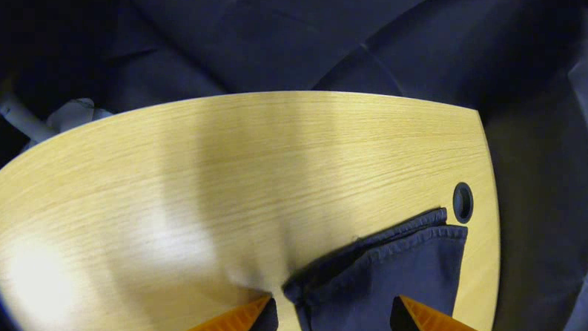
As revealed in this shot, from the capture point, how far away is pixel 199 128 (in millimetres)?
152

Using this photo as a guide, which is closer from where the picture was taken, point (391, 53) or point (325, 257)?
point (325, 257)

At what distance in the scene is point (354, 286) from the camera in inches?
6.02

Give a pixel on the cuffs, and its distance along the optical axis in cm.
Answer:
(388, 256), 17.0 cm

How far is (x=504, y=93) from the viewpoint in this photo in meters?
0.254

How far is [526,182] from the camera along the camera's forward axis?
23.1cm

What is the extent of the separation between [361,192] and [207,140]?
12.7 centimetres

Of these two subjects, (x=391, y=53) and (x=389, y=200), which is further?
(x=391, y=53)

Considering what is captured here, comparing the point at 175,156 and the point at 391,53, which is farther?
the point at 391,53

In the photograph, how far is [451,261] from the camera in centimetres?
19.7

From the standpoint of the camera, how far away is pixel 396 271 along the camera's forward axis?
0.171 meters

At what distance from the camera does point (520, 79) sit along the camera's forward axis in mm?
215

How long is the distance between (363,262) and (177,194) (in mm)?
144

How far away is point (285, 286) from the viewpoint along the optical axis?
145mm

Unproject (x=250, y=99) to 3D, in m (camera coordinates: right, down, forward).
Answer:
(-0.033, -0.055, 0.168)

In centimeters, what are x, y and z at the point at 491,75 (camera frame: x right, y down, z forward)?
(30.6, -19.6, 26.7)

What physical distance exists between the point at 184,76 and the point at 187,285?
0.653 meters

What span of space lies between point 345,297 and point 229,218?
0.109 metres
